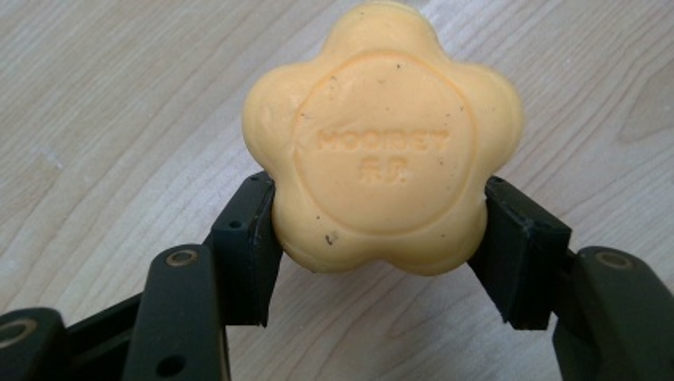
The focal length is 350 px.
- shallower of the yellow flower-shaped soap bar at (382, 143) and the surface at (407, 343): The yellow flower-shaped soap bar at (382, 143).
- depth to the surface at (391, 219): 6.4 cm.
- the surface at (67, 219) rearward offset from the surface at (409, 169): 7.5 cm.
